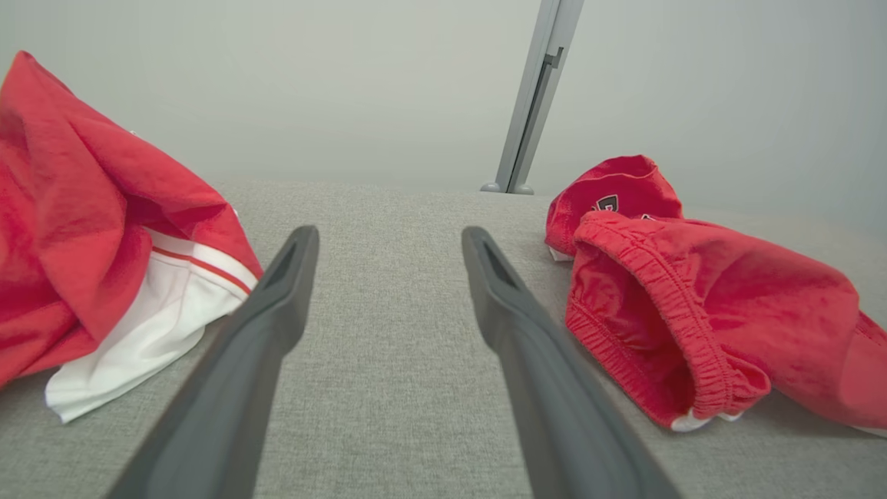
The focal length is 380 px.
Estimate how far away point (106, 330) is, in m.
0.19
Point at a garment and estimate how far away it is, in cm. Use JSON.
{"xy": [694, 325], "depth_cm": 18.9}
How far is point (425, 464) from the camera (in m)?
0.18
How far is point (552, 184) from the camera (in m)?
0.76
